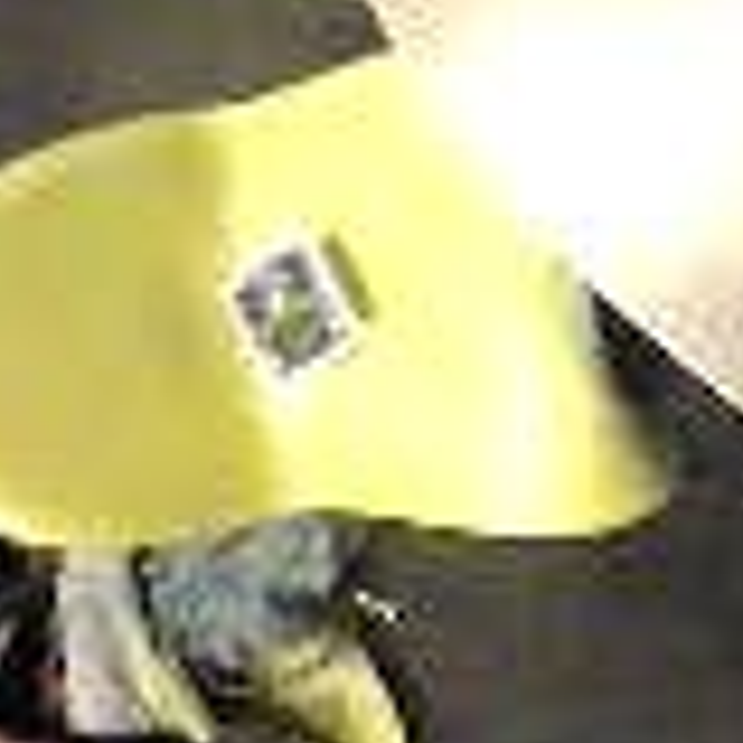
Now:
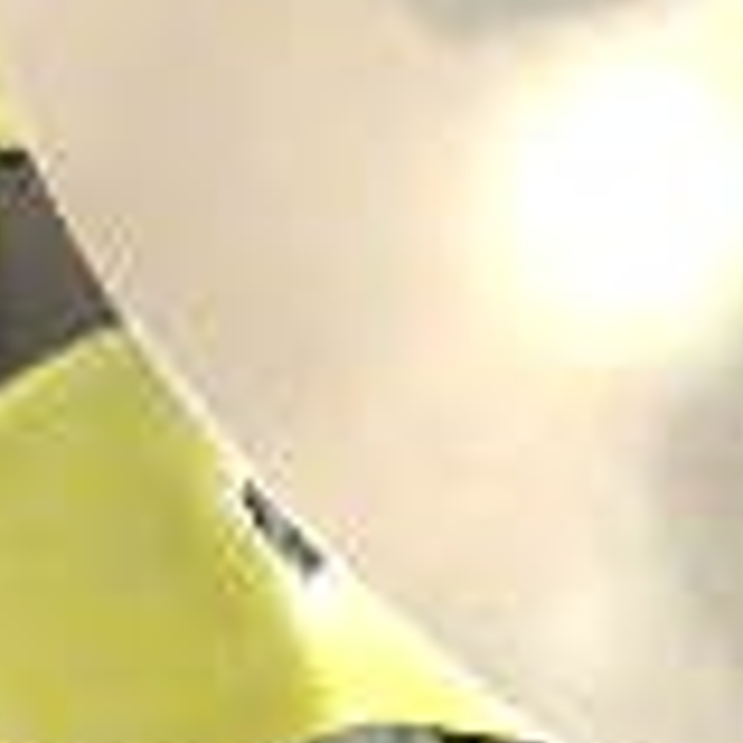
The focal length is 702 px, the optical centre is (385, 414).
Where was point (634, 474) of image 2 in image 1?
[741, 194]
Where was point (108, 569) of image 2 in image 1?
[108, 331]
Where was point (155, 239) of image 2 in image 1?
[455, 24]
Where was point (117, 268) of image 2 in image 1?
[406, 34]
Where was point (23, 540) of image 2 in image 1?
[42, 288]
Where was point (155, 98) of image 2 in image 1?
out of view
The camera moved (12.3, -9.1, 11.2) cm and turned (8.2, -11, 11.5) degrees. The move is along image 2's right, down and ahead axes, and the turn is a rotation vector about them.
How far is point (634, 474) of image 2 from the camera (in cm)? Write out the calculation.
In image 1: (741, 194)
Lens distortion: too large to triangulate
Depth ≈ 11.7 cm
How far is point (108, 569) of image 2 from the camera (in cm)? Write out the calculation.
In image 1: (108, 331)
Lens distortion: too large to triangulate
Depth ≈ 68.2 cm
